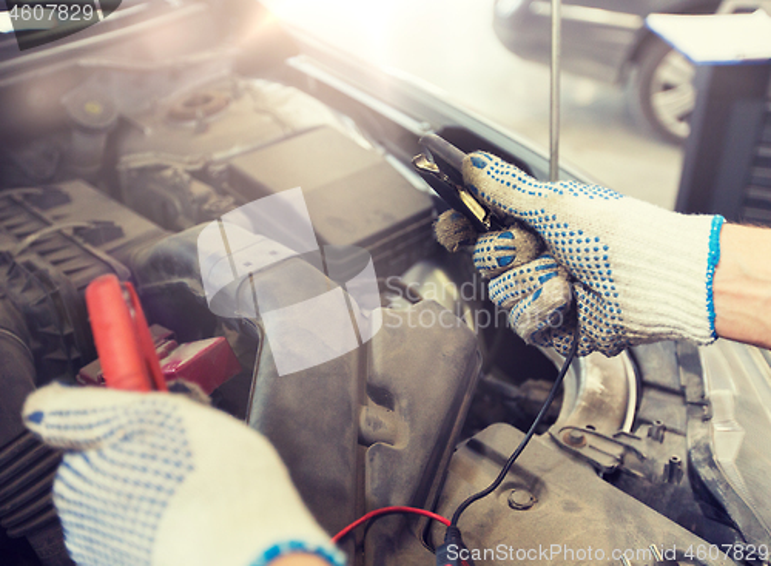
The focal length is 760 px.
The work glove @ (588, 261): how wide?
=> 11.5 cm
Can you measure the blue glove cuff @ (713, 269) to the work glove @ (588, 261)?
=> 8.1 cm
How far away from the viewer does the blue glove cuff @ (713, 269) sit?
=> 50.2 cm
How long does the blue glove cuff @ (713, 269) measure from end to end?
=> 8.2 cm
